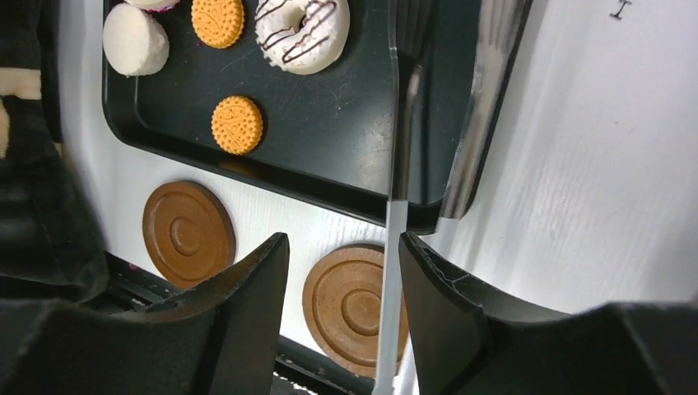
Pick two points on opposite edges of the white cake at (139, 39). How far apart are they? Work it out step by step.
Actual span ~ 5.8 cm
Edges: (103, 39), (167, 39)
Apparent span = 167 - 103 = 64 px
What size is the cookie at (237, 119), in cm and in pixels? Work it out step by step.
Actual span ~ 4.7 cm
Edges: (237, 96), (237, 154)
Apparent span = 154 - 96 = 58 px
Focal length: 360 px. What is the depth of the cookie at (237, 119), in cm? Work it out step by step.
Distance from the camera = focal length * actual span / apparent span = 360 * 4.7 / 58 = 29.2 cm
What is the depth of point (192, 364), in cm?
5.8
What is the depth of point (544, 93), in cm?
21.7
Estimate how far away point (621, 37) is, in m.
0.198
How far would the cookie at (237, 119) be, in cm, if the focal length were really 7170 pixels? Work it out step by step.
Distance from the camera = focal length * actual span / apparent span = 7170 * 4.7 / 58 = 581.0 cm
